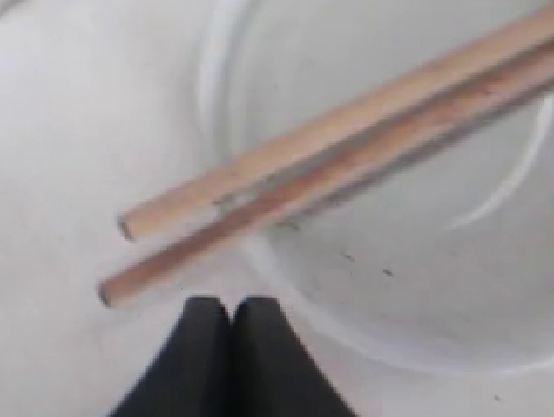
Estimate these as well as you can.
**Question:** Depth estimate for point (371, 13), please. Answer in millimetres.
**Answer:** 237 mm from the camera.

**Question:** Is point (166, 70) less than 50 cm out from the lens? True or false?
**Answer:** true

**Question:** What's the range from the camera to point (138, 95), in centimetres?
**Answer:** Depth: 23.6 cm.

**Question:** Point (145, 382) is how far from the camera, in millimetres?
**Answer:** I'd estimate 91 mm.

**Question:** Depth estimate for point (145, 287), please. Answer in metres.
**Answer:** 0.192 m from the camera.

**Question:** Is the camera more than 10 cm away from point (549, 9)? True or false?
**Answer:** true

